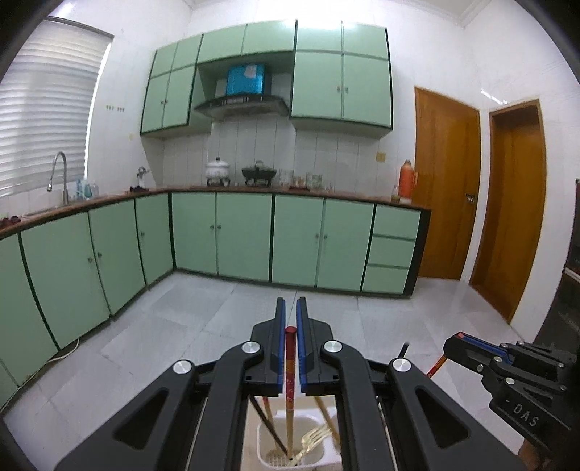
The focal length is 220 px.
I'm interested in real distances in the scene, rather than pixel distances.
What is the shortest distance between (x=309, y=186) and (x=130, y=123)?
6.275 feet

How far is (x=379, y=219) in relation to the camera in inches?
60.66

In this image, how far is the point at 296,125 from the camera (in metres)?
1.76

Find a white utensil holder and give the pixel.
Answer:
(265, 446)

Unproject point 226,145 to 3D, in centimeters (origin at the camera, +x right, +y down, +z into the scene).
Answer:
(-65.8, -105.0, 208.3)

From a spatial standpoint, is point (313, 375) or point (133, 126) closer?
point (313, 375)

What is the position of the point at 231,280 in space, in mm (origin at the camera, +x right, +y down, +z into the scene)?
(-523, 305, 1917)

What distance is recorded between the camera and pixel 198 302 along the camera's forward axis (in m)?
1.53

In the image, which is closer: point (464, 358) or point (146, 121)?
point (464, 358)

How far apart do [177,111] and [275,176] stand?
116.1 cm

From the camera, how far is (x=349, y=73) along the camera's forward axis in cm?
131.4

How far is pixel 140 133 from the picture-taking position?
1709mm

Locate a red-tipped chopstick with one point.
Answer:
(290, 362)

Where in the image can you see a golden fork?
[312, 438]

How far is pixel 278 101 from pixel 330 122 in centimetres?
44.8

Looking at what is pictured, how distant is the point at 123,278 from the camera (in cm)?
123.5

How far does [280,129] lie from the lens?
6.448 feet

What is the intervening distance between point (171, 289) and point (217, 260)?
1.578 feet

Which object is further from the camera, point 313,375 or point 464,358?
point 464,358

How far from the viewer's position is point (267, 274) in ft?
5.96
